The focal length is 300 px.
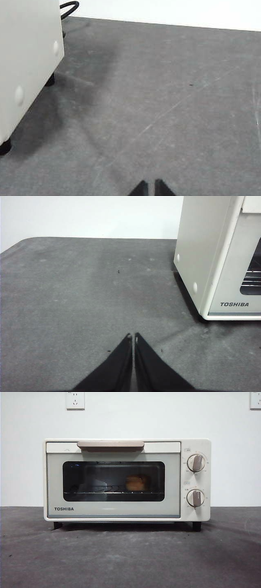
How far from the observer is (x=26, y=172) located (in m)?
0.280

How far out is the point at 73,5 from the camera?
2.144 feet

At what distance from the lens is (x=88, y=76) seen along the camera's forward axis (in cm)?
45.2

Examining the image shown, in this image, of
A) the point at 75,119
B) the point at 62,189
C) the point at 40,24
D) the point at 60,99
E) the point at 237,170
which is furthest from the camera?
the point at 60,99

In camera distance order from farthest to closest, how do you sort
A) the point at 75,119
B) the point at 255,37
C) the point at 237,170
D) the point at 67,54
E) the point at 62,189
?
the point at 255,37, the point at 67,54, the point at 75,119, the point at 237,170, the point at 62,189

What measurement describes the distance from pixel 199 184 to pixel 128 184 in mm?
66

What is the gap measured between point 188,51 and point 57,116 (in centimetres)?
29.9

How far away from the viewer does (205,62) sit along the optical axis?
51.8cm

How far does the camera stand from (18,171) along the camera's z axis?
0.920 ft

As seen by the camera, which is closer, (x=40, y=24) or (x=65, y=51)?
(x=40, y=24)

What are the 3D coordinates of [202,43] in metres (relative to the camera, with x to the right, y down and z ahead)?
(0.145, -0.110, 0.601)

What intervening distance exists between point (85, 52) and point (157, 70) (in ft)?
0.440

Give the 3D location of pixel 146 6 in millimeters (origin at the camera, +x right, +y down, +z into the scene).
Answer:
(35, -199, 673)

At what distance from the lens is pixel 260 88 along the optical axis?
0.443 meters

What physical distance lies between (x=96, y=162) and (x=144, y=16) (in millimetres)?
465

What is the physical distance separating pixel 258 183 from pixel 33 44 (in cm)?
26.1

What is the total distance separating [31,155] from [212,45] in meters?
0.420

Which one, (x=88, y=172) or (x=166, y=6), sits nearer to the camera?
(x=88, y=172)

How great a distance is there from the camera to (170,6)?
667mm

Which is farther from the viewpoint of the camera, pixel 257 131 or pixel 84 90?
pixel 84 90

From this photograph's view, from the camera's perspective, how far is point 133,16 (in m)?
0.687

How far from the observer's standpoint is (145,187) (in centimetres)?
11.1

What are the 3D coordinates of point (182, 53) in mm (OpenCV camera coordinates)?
(95, -80, 546)
